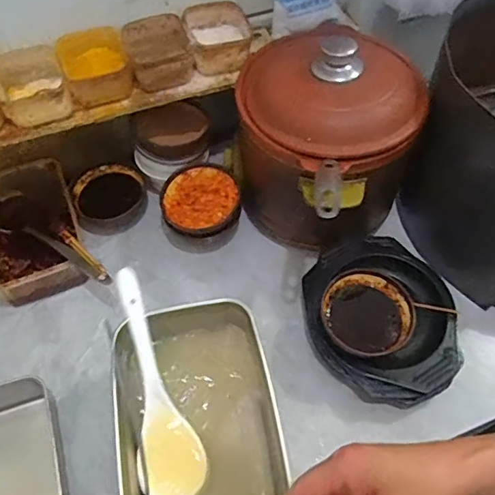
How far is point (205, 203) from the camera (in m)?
0.709
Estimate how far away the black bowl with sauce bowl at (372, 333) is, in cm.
65.7
